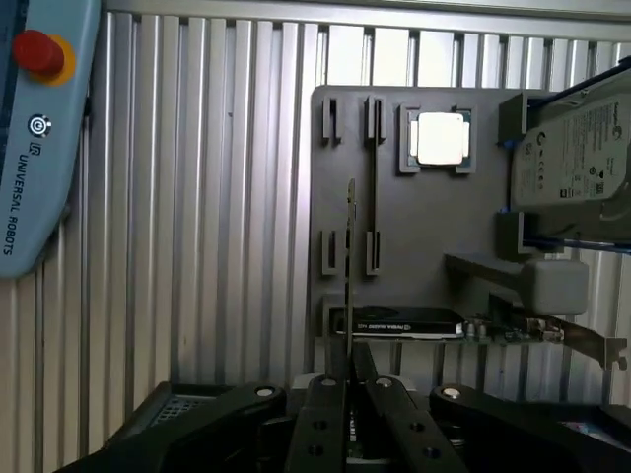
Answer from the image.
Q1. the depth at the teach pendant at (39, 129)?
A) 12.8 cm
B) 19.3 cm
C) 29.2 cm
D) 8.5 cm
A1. C

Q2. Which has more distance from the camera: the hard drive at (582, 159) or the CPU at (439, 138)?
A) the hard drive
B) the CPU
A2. B

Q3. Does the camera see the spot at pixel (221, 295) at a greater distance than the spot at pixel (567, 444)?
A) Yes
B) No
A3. A

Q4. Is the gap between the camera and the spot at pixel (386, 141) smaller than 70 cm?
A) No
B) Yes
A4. B

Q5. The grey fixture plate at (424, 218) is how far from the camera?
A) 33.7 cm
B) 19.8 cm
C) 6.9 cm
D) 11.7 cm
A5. A

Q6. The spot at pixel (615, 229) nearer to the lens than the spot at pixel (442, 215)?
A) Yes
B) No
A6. A

